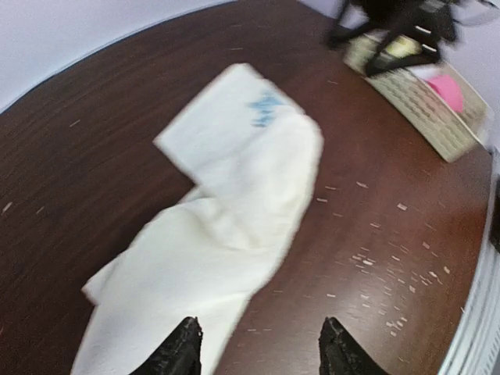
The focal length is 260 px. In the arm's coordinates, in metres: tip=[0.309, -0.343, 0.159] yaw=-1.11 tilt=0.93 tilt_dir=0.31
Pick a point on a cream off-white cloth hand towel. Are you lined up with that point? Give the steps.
Cream off-white cloth hand towel: pixel (247, 144)
Where the gripper would land if it went straight down: (229, 326)
Error right in the picture ≈ 0.010 m
Error up in the picture ≈ 0.191 m
Picture right, in the arm's axes = (cos(yaw), sin(yaw)) = (cos(-1.11), sin(-1.11)) = (0.445, -0.896)
Picture up, in the arm's axes = (-sin(yaw), cos(yaw)) = (0.896, 0.445)
Move = error right × picture right + error up × picture up = 0.010 × (0.445, -0.896) + 0.191 × (0.896, 0.445) = (0.176, 0.076) m
Target = tip + move = (0.309, -0.343) + (0.176, 0.076) = (0.485, -0.267) m
Length of the move = √(0.176² + 0.076²) = 0.192 m
Lined up (within 0.02 m)? 0.192 ≥ 0.02, so no
